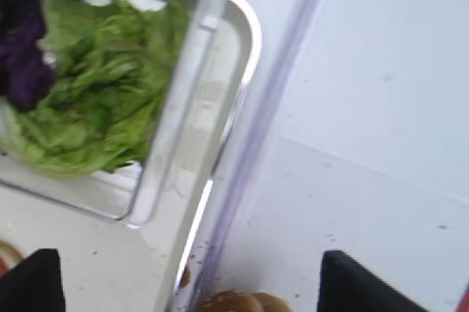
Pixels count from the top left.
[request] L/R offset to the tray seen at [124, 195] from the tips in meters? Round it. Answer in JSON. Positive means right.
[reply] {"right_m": -0.05}
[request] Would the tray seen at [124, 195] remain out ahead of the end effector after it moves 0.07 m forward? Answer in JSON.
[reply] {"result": true}
